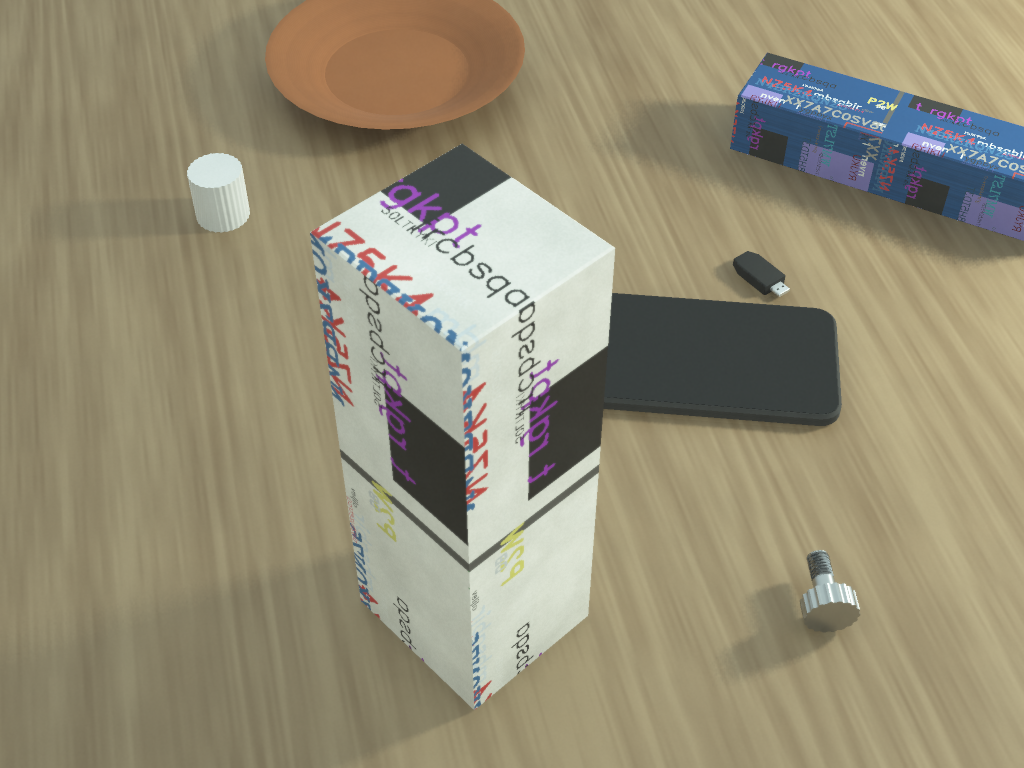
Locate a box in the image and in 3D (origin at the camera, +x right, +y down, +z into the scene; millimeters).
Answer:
(468,411), at (-14, 9, 454)

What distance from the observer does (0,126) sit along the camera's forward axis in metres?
0.850

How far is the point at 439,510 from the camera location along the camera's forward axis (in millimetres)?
508

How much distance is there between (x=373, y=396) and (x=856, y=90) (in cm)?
43.0

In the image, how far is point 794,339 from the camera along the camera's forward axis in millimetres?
723

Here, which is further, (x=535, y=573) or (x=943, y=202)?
(x=943, y=202)

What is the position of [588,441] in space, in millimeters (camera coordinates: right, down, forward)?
(28, 21, 527)

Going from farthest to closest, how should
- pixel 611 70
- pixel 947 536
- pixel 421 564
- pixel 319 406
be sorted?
pixel 611 70 → pixel 319 406 → pixel 947 536 → pixel 421 564

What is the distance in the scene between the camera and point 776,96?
806 millimetres

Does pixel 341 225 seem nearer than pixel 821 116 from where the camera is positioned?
Yes

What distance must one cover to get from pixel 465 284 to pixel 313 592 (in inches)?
9.08

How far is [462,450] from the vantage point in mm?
467

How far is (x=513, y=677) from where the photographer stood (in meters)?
0.601

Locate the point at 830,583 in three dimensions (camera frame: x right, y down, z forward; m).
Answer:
(0.136, 0.085, 0.614)

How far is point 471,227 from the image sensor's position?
1.533 ft

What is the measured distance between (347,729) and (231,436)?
0.170 m

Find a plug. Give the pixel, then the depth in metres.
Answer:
(760, 274), 0.756 metres

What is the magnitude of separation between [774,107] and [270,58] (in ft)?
0.986

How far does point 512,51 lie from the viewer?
2.857 feet
